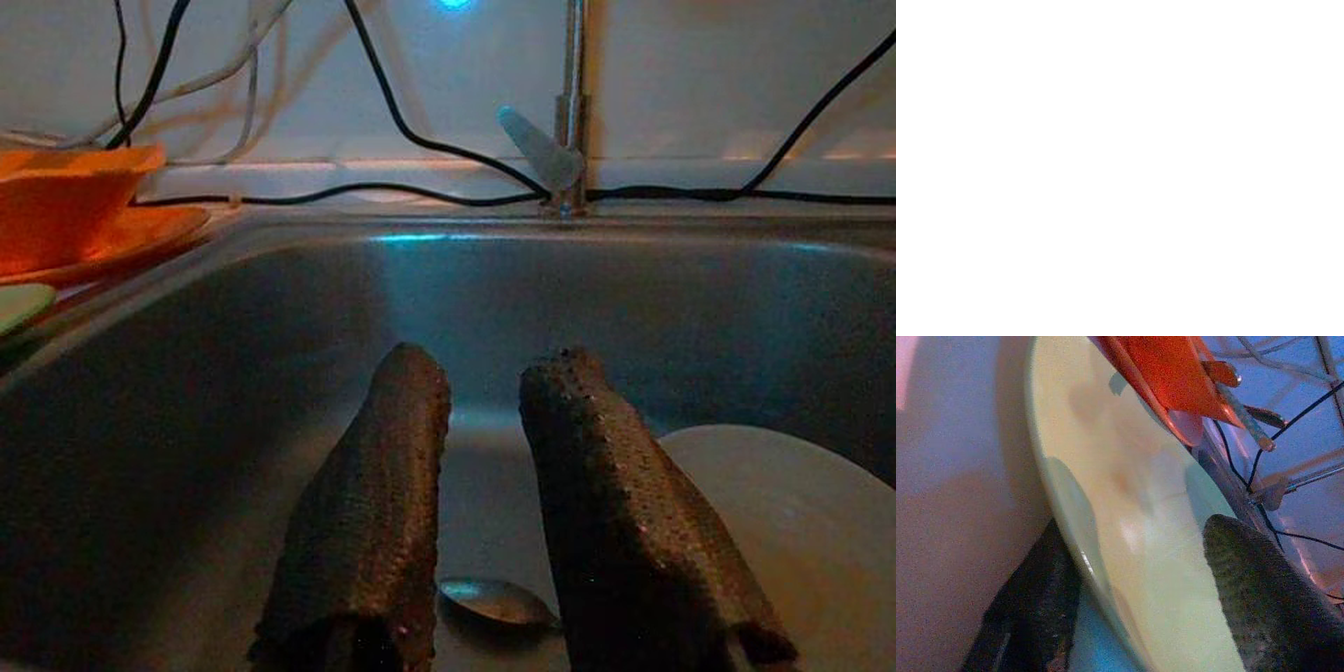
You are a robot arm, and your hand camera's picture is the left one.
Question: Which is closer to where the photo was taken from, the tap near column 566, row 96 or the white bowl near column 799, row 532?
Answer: white bowl

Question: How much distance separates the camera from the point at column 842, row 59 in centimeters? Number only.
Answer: 42.2

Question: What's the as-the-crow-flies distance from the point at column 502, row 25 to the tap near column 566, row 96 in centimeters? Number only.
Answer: 9.4

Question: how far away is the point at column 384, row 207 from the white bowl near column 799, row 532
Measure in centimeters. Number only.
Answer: 39.0

